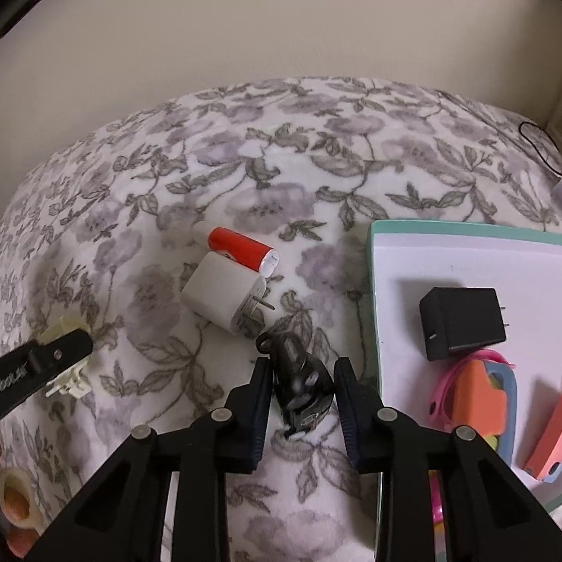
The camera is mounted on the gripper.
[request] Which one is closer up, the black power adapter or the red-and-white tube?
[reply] The black power adapter.
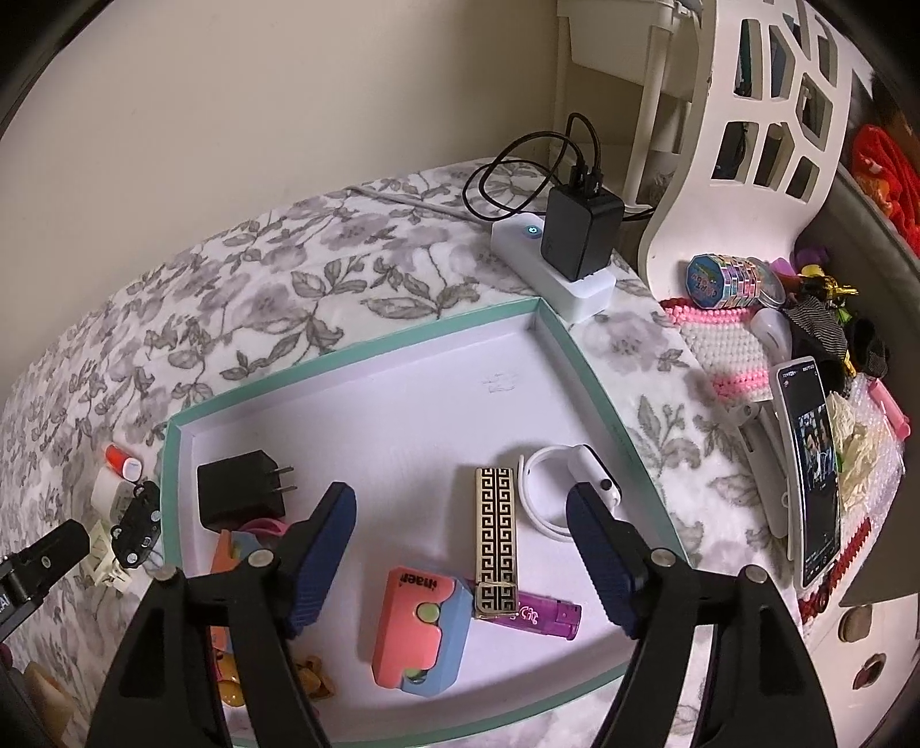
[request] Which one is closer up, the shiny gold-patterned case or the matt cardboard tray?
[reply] The shiny gold-patterned case.
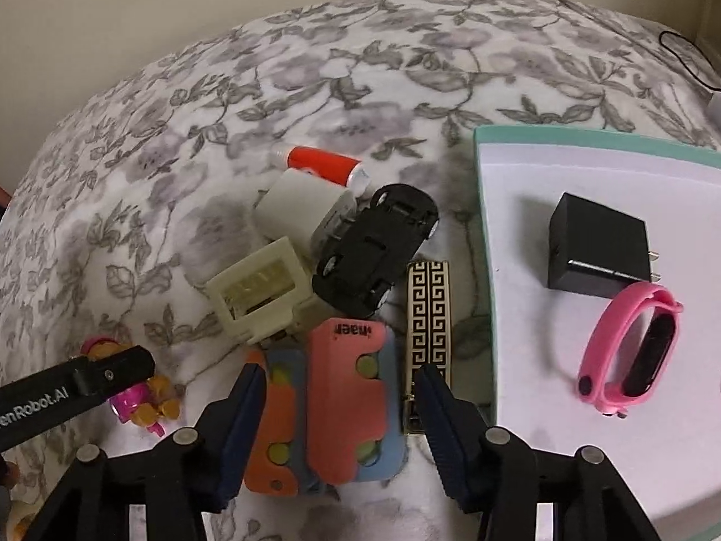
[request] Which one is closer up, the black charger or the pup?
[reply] The black charger.
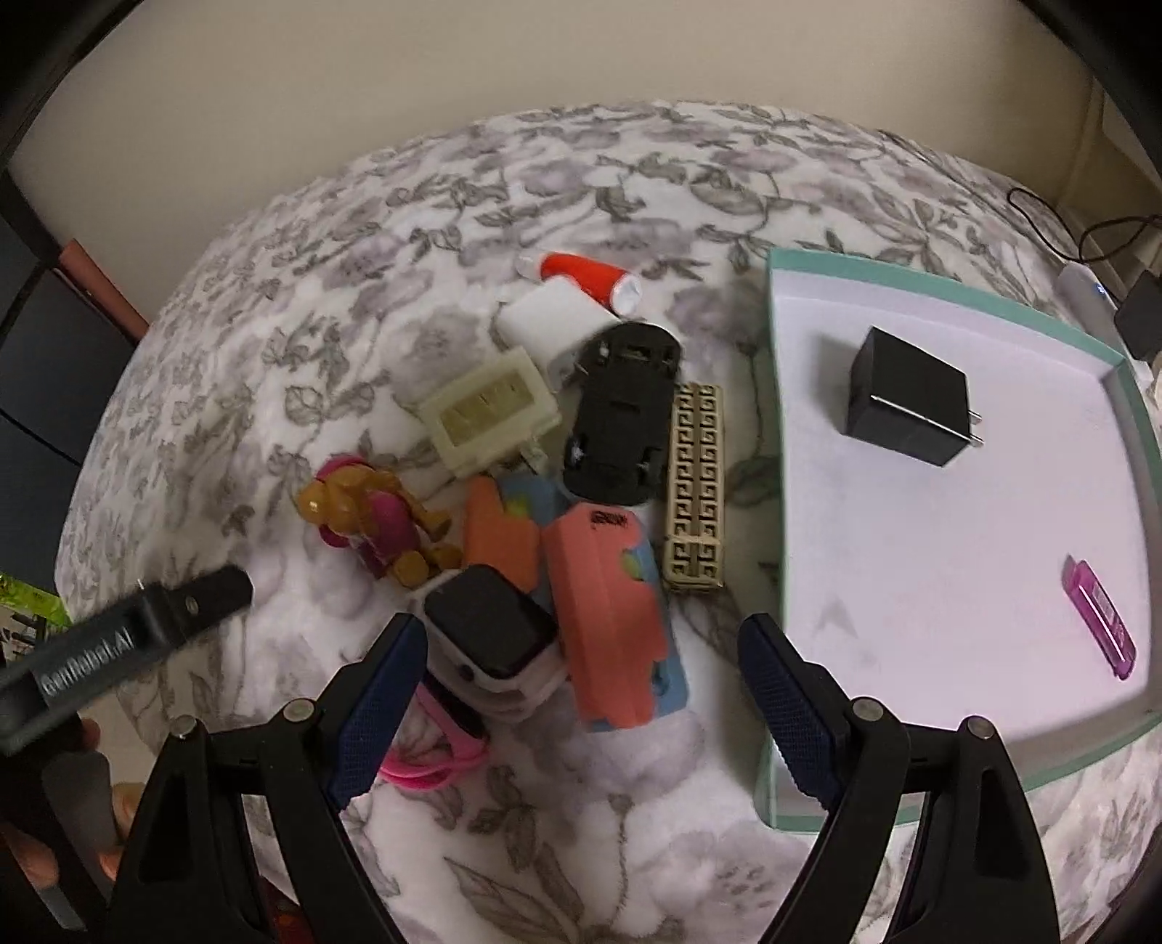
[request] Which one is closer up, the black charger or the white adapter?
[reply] The black charger.
